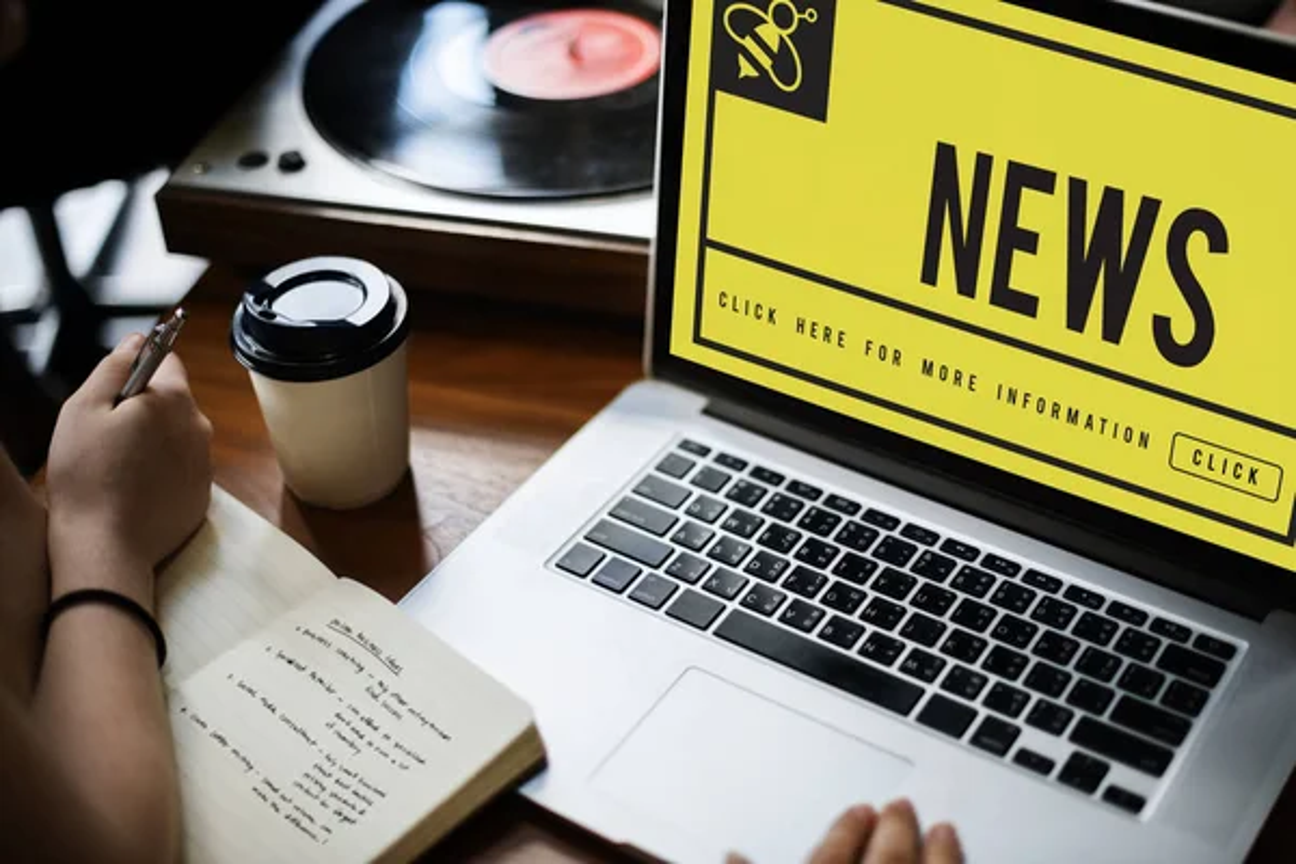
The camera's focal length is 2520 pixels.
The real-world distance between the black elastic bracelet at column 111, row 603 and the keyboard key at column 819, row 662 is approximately 29.8cm.
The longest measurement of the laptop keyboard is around 26.6cm.
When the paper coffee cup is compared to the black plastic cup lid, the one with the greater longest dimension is the paper coffee cup.
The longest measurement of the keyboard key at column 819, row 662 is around 8.9cm.
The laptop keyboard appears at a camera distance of 107.7cm.
